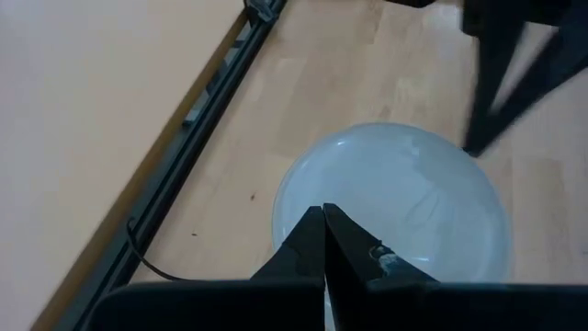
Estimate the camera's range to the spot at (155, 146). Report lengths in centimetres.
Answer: Approximately 40.3 cm.
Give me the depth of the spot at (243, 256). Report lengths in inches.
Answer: I'd say 11.9 in.
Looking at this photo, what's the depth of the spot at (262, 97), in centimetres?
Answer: The depth is 41.5 cm.
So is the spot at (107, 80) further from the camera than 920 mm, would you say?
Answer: no
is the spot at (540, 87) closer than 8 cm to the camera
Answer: no
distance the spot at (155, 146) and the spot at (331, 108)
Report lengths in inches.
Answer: Estimated: 9.5 in.
